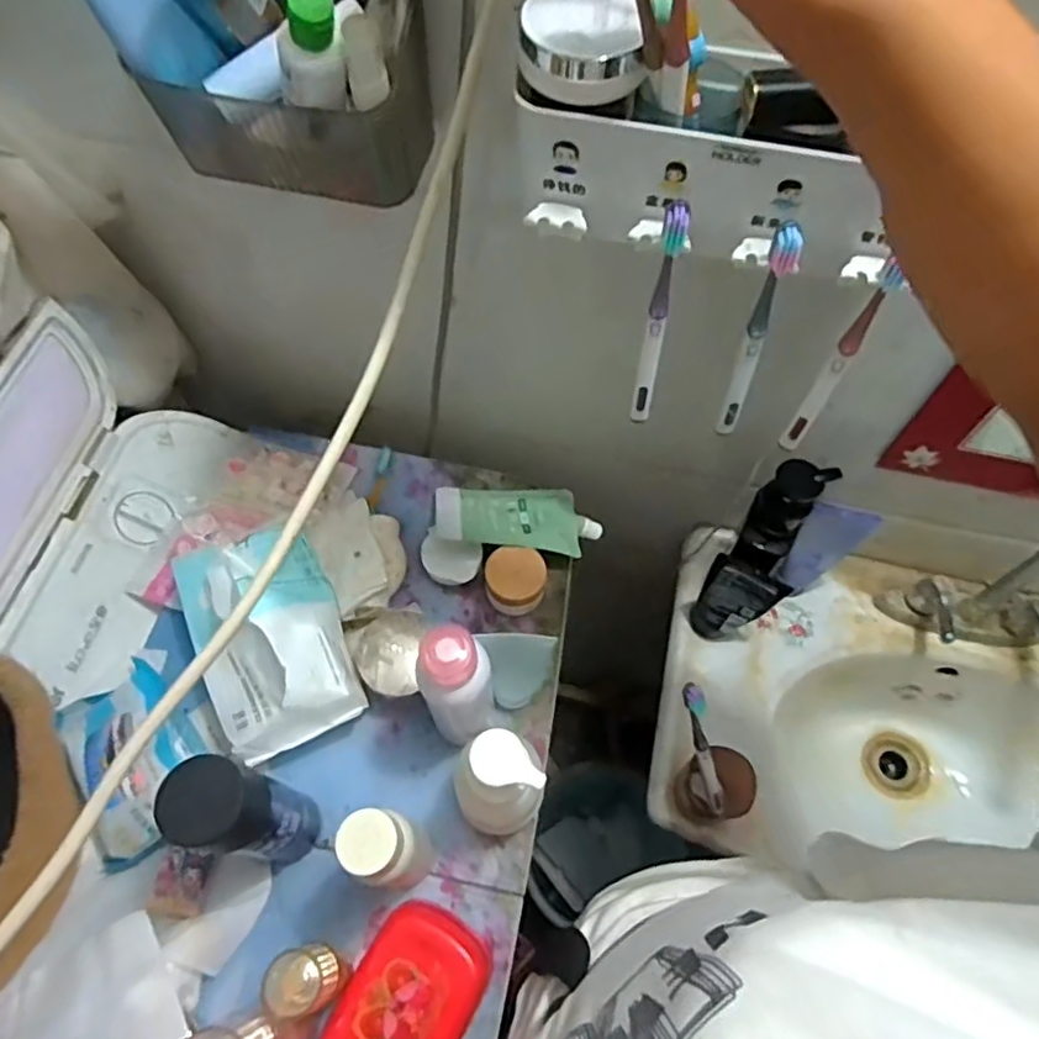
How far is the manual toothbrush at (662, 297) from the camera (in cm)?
47.2
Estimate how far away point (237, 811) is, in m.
0.467
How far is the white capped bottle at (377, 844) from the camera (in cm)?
48.0
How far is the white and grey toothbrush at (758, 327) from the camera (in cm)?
46.6
